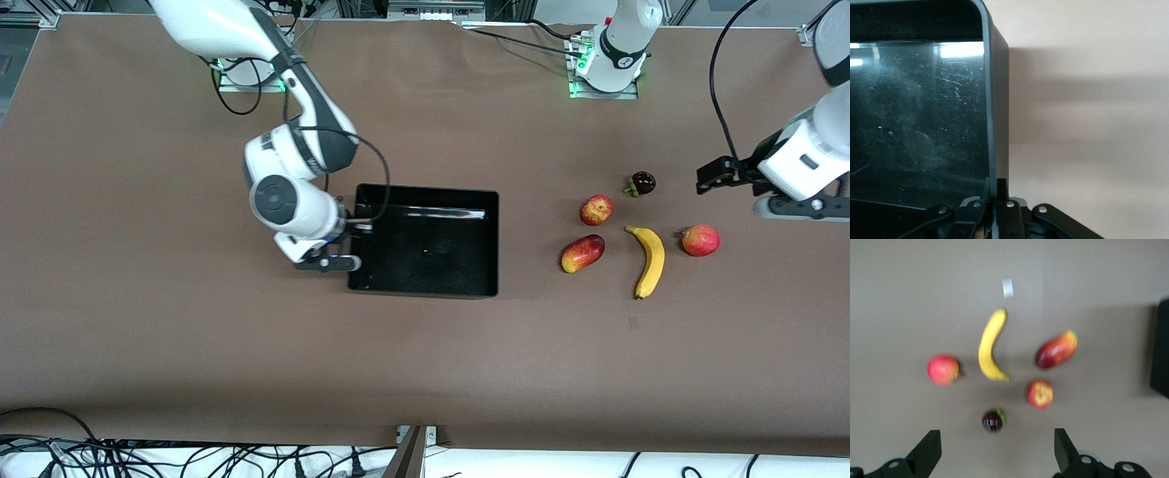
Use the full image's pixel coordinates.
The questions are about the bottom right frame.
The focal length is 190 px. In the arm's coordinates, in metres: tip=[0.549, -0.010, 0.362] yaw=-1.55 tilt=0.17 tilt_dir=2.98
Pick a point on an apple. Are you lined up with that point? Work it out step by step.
Apple: at (1039, 393)
Going straight down, the gripper lands at: (1011, 349)
Gap right in the image ≈ 0.073 m
Gap up in the image ≈ -0.106 m
Image right, in the arm's axes = (cos(yaw), sin(yaw)) = (cos(-1.55), sin(-1.55)) = (0.021, -1.000)
Image up, in the arm's axes = (-sin(yaw), cos(yaw)) = (1.000, 0.021)
Move = gap right × image right + gap up × image up = 0.073 × (0.021, -1.000) + (-0.106) × (1.000, 0.021) = (-0.104, -0.075) m
Target = tip + move = (0.549, -0.010) + (-0.104, -0.075) = (0.445, -0.085) m
Length of the move = √((-0.104)² + (-0.075)²) = 0.128 m
Lined up (within 0.02 m)? 0.128 ≥ 0.02, so no
